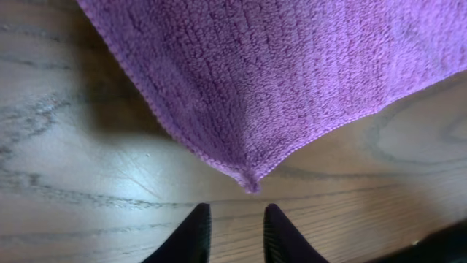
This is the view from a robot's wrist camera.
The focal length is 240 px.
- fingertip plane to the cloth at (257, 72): 0.04 metres
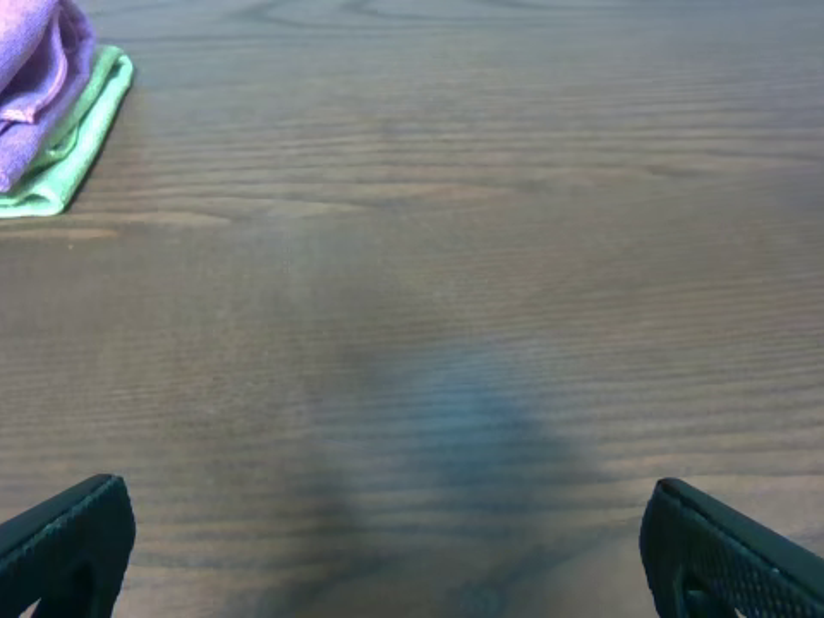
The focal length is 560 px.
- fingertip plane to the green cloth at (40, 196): 0.23 metres
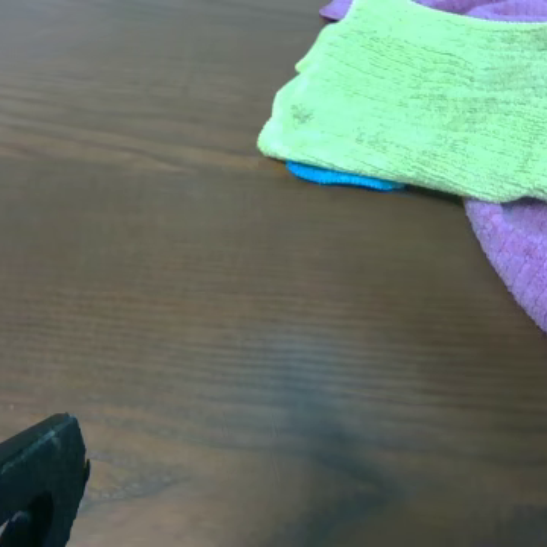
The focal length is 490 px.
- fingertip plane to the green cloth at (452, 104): 0.24 metres
